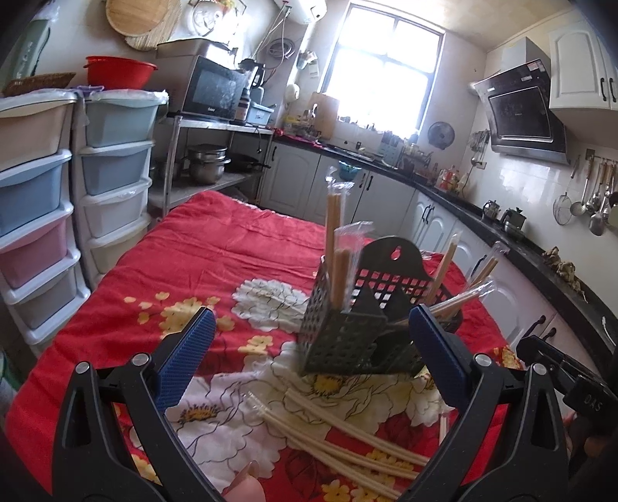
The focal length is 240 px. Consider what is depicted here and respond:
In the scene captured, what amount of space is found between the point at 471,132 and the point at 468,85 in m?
0.57

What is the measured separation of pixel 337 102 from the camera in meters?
2.08

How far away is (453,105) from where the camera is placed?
1.85 m

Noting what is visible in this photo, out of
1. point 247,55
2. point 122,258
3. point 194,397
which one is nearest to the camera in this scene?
point 194,397

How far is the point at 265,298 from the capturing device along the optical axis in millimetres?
333

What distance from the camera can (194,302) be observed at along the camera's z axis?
284 millimetres

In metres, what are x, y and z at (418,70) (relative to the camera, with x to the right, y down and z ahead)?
(1.198, -1.915, 1.863)

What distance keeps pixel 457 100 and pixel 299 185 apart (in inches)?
77.98

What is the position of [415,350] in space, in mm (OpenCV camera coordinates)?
(130, 128, 251)

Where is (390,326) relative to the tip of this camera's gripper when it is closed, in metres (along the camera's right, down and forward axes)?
(0.083, 0.047, 0.091)

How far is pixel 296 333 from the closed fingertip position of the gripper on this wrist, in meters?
0.20

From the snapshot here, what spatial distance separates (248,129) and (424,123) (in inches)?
70.45

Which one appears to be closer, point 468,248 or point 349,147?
point 468,248

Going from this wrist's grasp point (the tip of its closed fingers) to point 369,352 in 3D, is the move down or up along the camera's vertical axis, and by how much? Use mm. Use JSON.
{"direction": "down", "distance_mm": 84}

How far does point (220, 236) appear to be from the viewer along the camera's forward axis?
17.79 inches

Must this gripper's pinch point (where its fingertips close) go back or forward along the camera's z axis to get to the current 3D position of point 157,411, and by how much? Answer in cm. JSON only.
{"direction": "back", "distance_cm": 8.9}

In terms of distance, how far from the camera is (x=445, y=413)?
0.22 m

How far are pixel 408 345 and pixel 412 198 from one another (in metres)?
1.80

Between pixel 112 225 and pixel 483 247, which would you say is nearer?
pixel 112 225

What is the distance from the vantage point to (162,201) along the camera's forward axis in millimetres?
864

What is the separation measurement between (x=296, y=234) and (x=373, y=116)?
218.4 cm

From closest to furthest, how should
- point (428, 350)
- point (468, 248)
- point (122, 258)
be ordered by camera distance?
point (428, 350), point (122, 258), point (468, 248)

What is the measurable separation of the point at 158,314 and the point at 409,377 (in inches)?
13.03

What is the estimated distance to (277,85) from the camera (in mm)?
1837

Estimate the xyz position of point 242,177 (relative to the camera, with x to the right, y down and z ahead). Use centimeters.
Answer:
(-45.5, -47.8, 155.9)

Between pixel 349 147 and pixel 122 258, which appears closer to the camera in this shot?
pixel 122 258

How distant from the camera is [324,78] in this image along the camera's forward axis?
2055 mm
